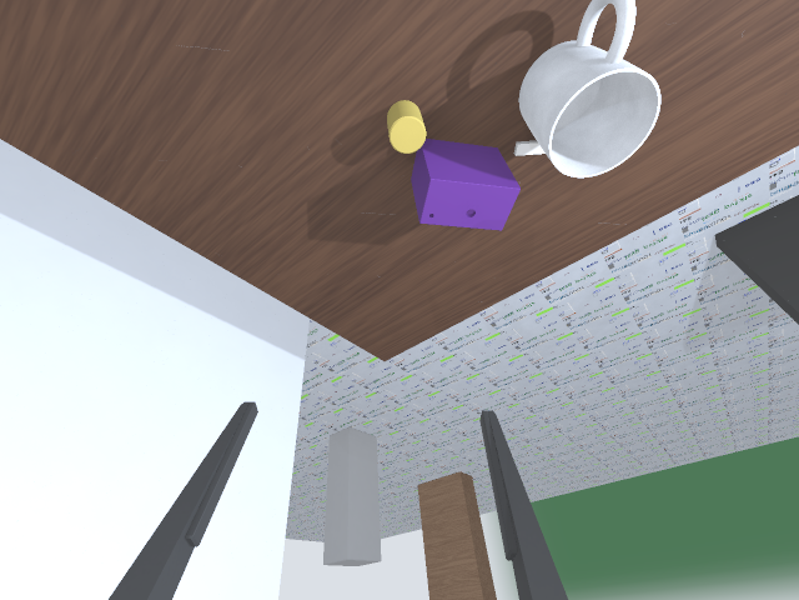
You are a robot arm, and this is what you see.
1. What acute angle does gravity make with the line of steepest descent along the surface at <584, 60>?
2 degrees
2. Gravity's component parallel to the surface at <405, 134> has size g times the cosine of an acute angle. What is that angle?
90 degrees
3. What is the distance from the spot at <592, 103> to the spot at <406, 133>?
168 millimeters
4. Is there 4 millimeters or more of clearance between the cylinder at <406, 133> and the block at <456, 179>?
Yes
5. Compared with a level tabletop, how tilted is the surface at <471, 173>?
90 degrees
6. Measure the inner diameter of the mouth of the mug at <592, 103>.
71 millimeters
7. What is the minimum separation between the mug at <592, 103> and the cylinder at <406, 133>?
83 millimeters
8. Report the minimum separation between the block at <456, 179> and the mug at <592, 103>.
29 millimeters
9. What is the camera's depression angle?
42 degrees
